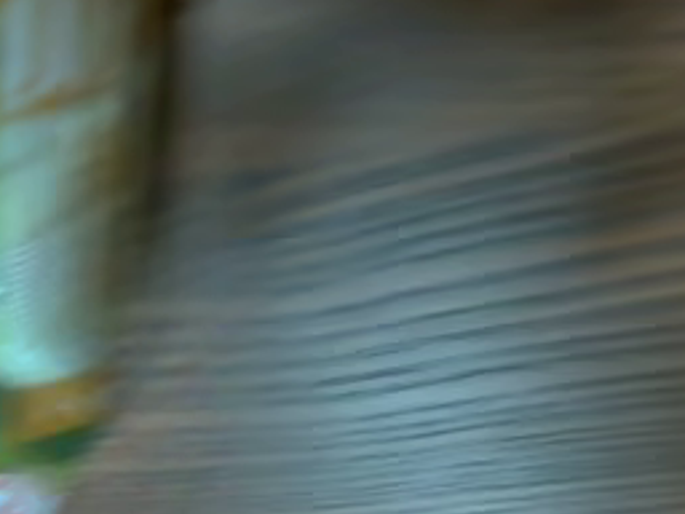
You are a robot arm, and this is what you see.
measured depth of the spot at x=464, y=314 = 125 millimeters
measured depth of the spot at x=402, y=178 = 116 millimeters
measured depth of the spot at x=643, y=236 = 116 millimeters
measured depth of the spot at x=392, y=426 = 135 millimeters
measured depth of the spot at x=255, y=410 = 136 millimeters
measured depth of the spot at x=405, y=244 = 120 millimeters
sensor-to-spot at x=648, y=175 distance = 112 millimeters
